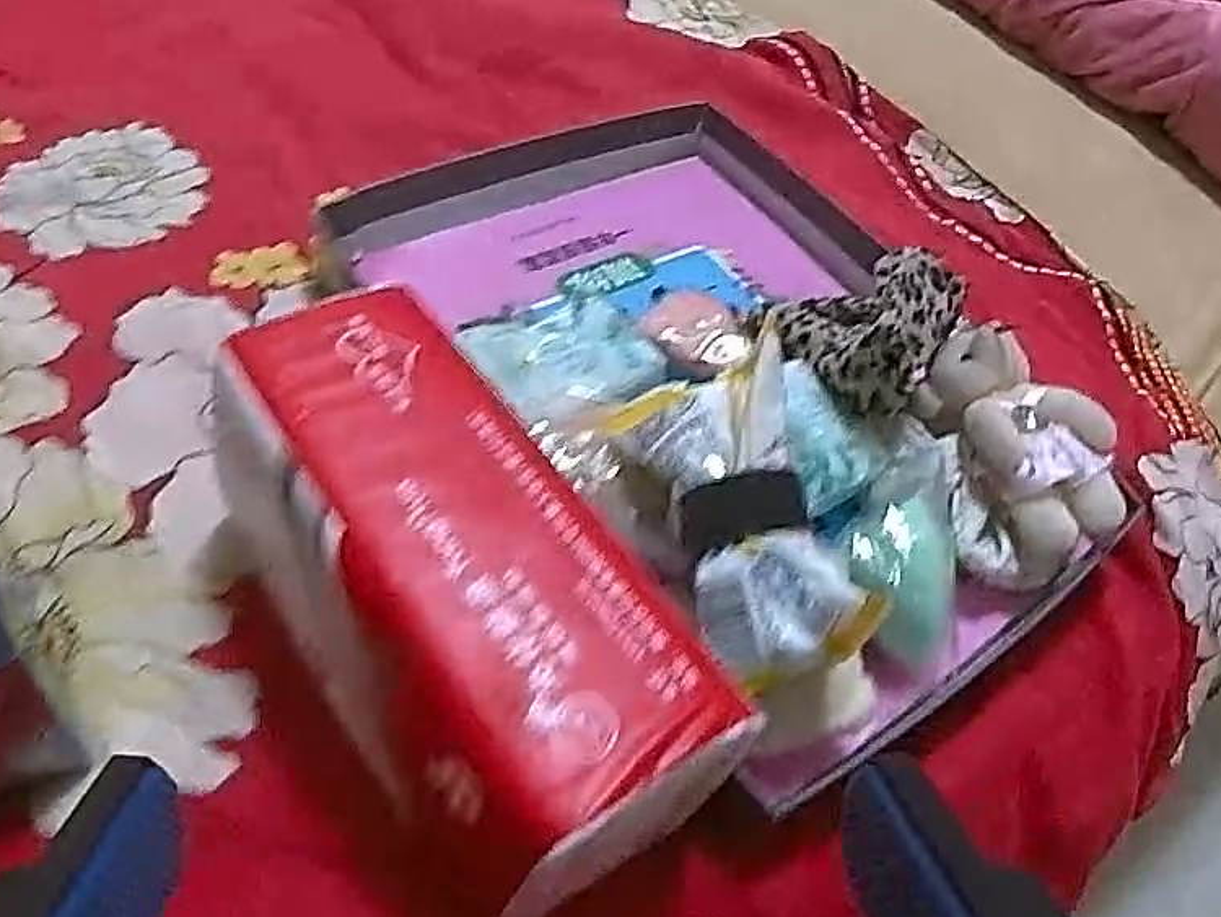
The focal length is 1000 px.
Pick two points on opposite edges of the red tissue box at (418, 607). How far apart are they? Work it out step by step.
Physical size ≈ 9.2 cm
Edges: (318, 679), (577, 495)
Apparent size = √((577 − 318)² + (679 − 495)²) = 318 px
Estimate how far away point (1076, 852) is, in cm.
32.8
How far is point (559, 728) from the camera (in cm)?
22.7
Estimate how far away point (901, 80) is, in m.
0.61
